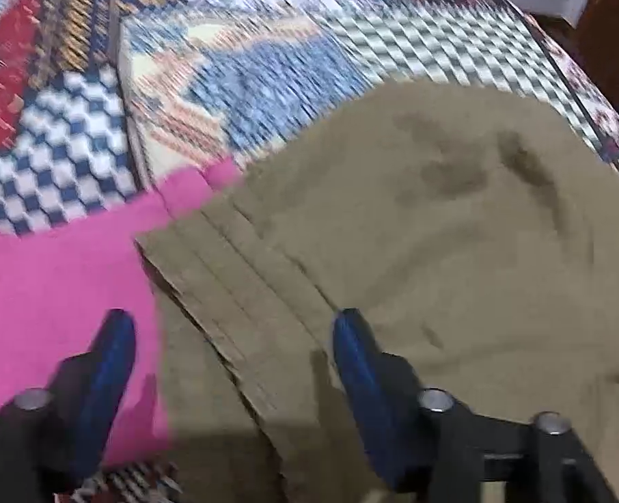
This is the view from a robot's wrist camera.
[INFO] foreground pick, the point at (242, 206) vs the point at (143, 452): point at (143, 452)
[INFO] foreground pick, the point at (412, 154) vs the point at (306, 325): point at (306, 325)
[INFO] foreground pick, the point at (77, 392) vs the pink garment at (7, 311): point at (77, 392)
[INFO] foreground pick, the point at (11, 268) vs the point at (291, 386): point at (291, 386)
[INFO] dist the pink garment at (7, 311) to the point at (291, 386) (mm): 167
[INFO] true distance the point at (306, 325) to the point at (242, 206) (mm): 70
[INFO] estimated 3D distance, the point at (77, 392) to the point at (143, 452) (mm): 101
